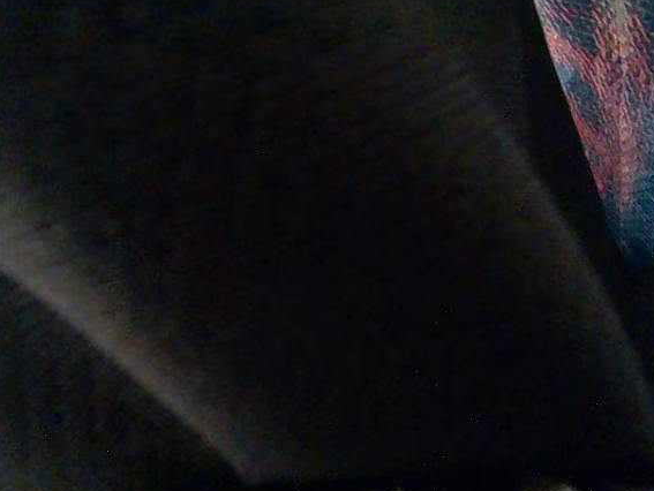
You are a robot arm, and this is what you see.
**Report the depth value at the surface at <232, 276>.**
0.062 metres.

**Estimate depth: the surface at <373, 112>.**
0.061 metres.

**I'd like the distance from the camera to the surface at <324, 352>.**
0.064 metres.

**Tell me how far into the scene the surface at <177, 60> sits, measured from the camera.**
0.057 metres.

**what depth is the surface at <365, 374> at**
0.066 metres.

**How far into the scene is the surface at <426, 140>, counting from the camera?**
0.063 metres.

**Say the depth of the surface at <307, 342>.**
0.064 metres.

